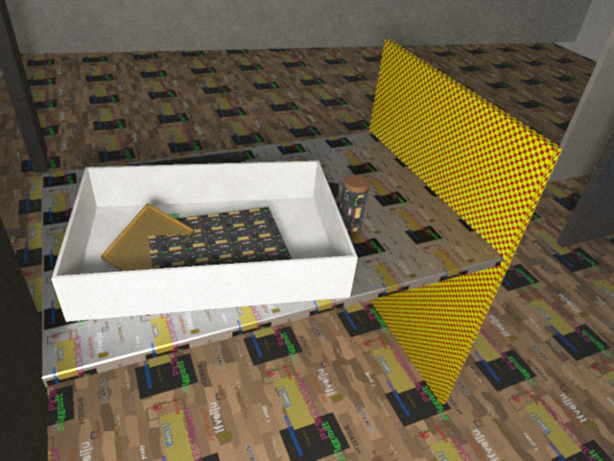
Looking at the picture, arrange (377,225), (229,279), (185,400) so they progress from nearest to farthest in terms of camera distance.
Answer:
1. (229,279)
2. (377,225)
3. (185,400)

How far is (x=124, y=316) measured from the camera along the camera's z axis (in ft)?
3.306

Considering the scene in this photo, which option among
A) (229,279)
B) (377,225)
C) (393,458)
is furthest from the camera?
(393,458)

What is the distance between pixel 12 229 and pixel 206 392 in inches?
50.09

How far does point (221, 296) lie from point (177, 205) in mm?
399

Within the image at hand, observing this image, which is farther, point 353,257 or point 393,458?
point 393,458

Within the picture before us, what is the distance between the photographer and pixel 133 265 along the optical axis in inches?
42.67

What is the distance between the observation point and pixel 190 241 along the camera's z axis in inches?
44.00

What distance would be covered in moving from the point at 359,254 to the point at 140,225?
0.533 meters

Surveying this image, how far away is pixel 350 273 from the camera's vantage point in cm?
105.5

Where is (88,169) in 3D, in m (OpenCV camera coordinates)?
(-0.547, -0.153, 1.214)

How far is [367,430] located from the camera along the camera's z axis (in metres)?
1.569

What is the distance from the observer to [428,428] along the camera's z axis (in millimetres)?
1591

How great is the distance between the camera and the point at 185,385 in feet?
5.395

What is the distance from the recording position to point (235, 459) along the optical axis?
4.797 ft

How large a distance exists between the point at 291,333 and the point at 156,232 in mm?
873

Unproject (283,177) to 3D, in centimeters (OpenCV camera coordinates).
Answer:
(-6.5, -14.7, 133.7)

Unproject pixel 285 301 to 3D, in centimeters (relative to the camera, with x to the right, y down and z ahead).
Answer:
(-4.8, 15.6, 107.2)

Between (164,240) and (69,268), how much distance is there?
0.672ft

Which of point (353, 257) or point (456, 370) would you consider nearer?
point (353, 257)

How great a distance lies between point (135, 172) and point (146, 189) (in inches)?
2.26

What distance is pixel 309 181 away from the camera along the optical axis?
136.1 centimetres
